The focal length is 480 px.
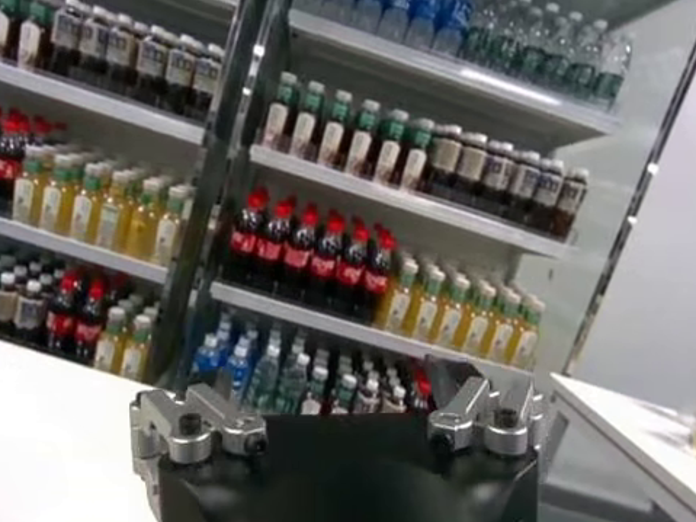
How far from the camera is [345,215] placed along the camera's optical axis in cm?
151.3

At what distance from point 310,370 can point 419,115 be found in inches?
31.85

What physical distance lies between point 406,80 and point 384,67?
8.4 cm

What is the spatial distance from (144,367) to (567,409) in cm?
99.1

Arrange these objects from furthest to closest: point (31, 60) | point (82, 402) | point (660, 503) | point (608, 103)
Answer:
point (608, 103), point (31, 60), point (660, 503), point (82, 402)

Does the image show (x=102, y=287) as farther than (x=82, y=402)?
Yes

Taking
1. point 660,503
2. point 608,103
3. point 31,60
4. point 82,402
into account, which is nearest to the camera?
point 82,402

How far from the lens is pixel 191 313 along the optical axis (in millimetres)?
1143

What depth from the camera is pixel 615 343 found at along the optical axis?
6.104 ft

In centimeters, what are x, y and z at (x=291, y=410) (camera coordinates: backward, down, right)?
(-127.7, 40.1, -15.4)

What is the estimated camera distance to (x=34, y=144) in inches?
46.68

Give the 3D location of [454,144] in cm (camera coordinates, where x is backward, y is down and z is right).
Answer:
(-123.7, -29.3, 26.5)

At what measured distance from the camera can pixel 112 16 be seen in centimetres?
113.6

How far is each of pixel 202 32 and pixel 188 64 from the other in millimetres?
262

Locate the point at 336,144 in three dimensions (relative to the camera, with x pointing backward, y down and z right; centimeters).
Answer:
(-121.5, -29.1, -3.2)

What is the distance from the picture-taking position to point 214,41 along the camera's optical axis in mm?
1368

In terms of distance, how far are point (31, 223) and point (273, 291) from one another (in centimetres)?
63.5

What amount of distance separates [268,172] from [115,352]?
2.178 feet

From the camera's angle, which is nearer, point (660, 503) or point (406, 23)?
point (660, 503)

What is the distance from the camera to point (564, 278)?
4.272 ft

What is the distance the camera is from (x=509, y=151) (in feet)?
4.128

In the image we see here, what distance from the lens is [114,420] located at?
429 mm

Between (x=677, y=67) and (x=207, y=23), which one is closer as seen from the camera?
(x=677, y=67)
